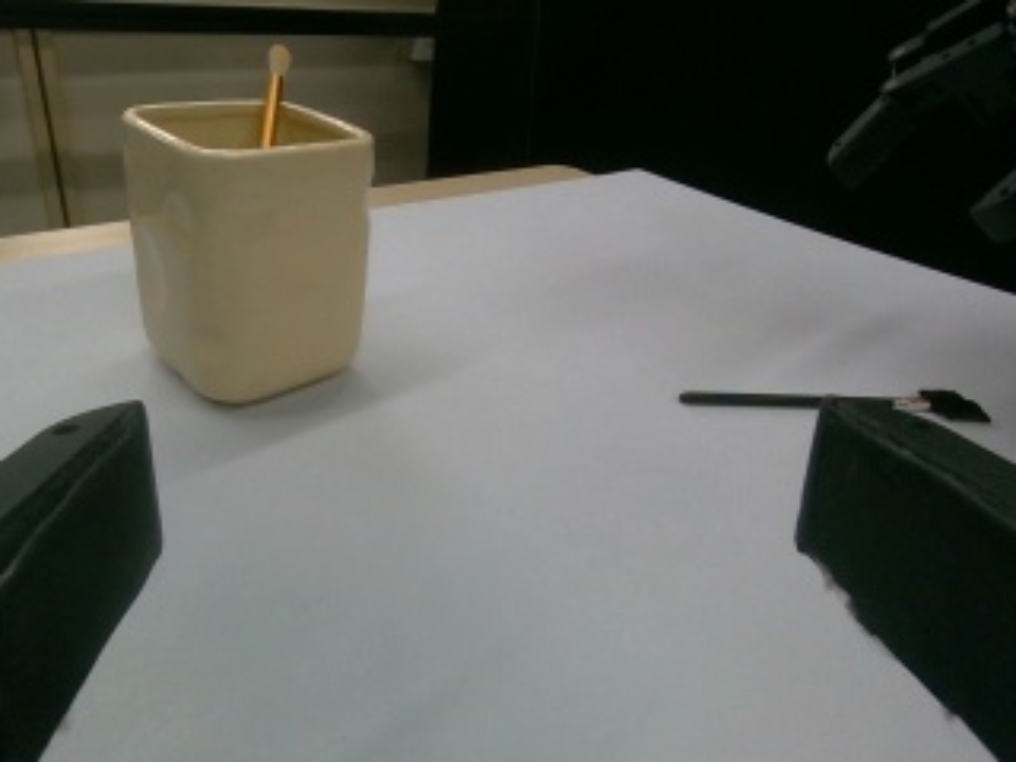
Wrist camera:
From the image, estimate how long the cream square cup really is. A rough figure will do. Spell it out.
Answer: fourteen centimetres
Could you tell me the width of the cream square cup? A rough figure will do. Spell it out.
Answer: ten centimetres
How far does the cream square cup lie from the point of view of this shot? A rough figure will do. Spell it out.
Answer: twenty-five centimetres
